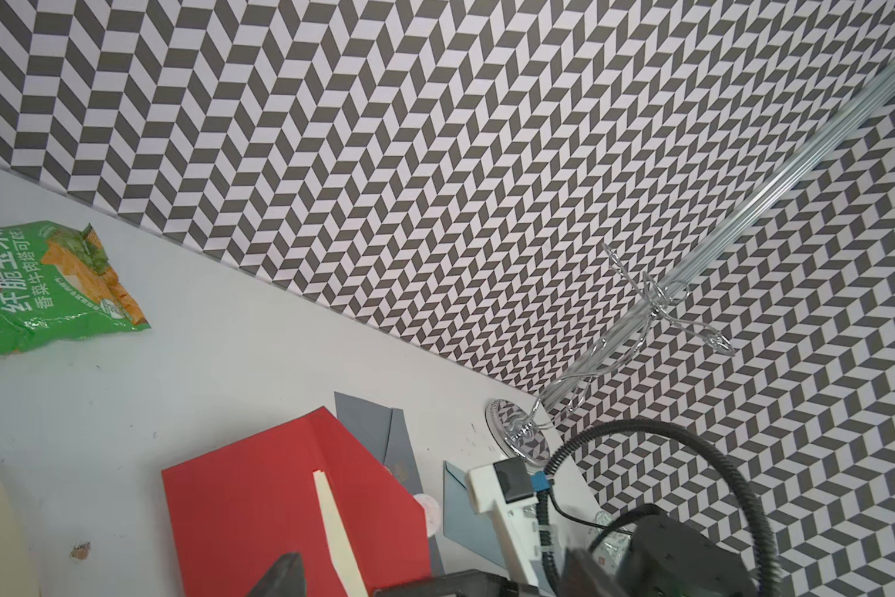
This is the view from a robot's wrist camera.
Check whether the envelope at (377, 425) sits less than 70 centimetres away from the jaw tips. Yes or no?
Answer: yes
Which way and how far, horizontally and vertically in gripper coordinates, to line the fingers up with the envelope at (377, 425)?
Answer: left 4.8 centimetres; down 25.5 centimetres
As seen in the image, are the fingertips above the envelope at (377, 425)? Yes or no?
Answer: no
